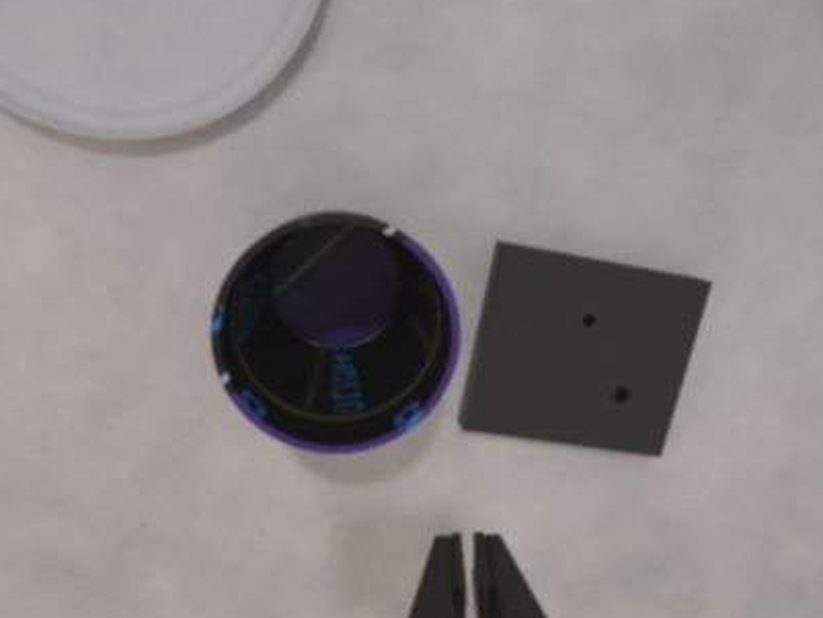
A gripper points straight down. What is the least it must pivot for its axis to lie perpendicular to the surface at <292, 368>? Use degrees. 85 deg.
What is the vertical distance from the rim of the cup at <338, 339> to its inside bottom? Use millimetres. 79 millimetres.
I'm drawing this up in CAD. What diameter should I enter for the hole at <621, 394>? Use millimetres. 7 millimetres.
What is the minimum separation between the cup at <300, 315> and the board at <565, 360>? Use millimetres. 31 millimetres.
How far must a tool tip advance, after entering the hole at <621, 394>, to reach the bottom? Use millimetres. 6 millimetres.
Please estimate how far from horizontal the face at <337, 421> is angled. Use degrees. 87 deg.
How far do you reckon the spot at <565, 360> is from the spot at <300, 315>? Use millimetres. 101 millimetres.
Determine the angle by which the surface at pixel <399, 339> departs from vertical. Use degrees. 5 deg.
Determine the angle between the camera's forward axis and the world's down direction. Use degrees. 14 deg.
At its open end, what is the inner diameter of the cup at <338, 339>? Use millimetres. 57 millimetres.
